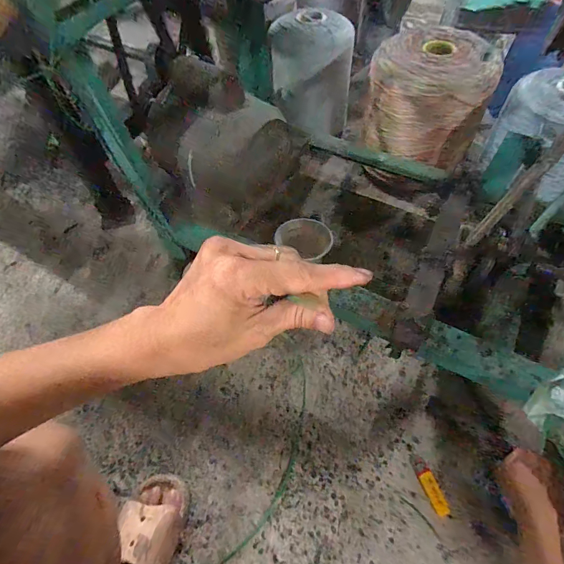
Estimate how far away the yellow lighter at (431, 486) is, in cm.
57.4
